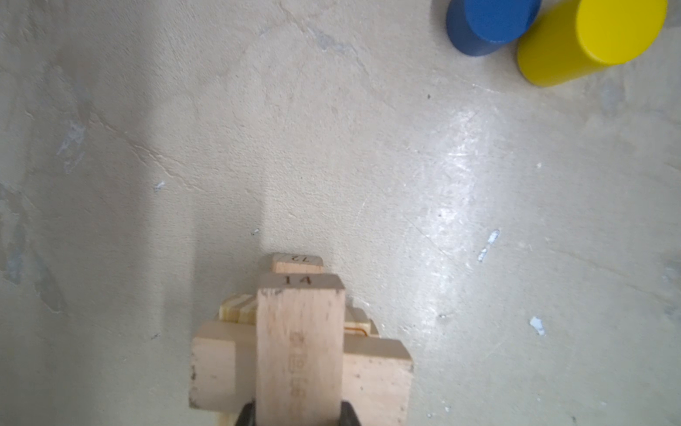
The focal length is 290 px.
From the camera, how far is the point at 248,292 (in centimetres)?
15.0

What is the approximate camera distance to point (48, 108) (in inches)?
4.96

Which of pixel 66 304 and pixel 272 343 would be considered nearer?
pixel 272 343

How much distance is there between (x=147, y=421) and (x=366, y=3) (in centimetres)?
23.8

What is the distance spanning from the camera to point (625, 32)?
123 mm

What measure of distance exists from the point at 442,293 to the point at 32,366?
0.770ft

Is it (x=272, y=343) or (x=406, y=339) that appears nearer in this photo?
(x=272, y=343)

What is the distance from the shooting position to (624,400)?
18.0cm

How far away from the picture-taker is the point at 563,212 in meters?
0.161

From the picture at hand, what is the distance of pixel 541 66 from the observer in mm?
139

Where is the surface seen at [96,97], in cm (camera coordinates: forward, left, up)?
(12.8, 11.9, 5.3)

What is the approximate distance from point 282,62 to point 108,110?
88 mm

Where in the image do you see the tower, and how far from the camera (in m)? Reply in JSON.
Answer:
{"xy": [375, 379], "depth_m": 0.099}

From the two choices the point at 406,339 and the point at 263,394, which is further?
the point at 406,339

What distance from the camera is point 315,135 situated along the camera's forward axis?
0.142 meters

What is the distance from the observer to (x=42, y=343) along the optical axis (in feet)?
0.463

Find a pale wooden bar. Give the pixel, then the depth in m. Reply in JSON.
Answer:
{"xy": [299, 347], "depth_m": 0.078}

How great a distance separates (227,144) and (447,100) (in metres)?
0.106

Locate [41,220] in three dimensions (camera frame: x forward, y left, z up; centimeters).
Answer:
(13.2, 15.7, -0.4)
